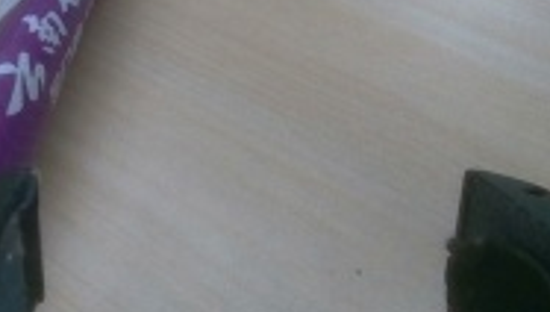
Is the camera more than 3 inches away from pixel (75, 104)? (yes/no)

Yes.

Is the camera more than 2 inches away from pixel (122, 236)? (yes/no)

Yes.

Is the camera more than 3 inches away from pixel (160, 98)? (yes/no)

Yes.

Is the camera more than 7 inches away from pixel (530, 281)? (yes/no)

No.

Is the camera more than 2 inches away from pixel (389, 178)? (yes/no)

Yes.

